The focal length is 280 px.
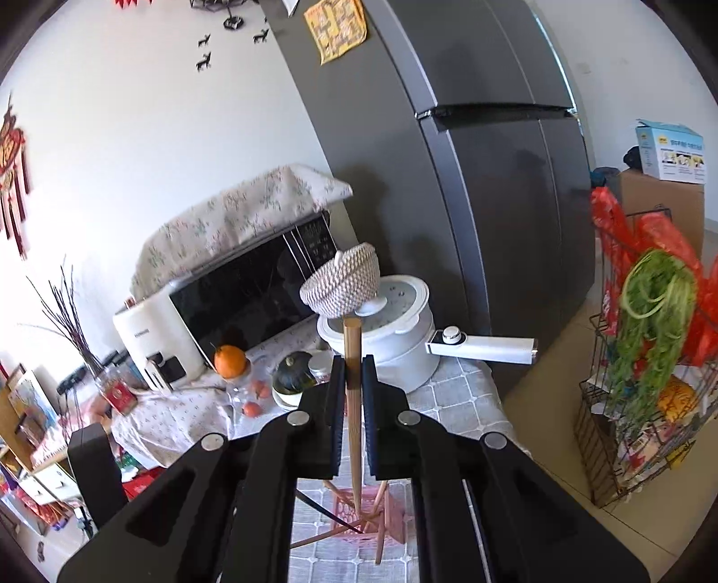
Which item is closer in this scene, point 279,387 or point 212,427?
point 279,387

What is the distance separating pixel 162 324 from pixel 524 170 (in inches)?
41.45

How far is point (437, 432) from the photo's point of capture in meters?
0.07

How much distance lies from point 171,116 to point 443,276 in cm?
109.3

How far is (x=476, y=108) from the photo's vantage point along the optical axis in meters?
0.45

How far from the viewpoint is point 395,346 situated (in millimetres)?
488

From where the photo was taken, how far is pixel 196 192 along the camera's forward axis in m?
0.82

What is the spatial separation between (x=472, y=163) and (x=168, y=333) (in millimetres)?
879

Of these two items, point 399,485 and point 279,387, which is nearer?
point 399,485

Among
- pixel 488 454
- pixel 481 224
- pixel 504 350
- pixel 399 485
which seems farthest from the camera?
pixel 481 224

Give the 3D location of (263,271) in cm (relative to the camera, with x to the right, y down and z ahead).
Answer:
(-22.9, -6.3, 67.5)

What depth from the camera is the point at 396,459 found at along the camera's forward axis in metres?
0.07

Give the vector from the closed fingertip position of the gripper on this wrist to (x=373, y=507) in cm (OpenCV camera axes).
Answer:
(2.4, 24.6, 16.1)

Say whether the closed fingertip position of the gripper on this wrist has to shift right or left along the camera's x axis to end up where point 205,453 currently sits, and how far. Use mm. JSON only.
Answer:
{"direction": "left", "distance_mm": 40}

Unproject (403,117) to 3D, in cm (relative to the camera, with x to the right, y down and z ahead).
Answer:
(10.6, -38.4, 49.6)

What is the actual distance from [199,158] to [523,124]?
102.8cm

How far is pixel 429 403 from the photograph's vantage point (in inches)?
20.07

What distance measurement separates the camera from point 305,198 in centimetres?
64.1

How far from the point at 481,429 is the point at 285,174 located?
2.272 ft

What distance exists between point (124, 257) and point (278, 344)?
0.70 meters

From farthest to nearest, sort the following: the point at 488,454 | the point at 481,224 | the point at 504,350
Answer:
the point at 481,224 → the point at 504,350 → the point at 488,454

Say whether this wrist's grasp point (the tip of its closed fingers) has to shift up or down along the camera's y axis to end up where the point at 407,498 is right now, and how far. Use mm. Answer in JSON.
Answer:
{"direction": "down", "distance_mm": 287}

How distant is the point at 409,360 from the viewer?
0.51 m

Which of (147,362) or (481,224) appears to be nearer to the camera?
(481,224)

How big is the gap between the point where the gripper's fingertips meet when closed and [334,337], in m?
0.39

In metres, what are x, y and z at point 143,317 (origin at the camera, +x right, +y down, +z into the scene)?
(-0.594, 0.059, 0.612)

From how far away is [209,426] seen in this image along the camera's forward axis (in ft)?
2.29
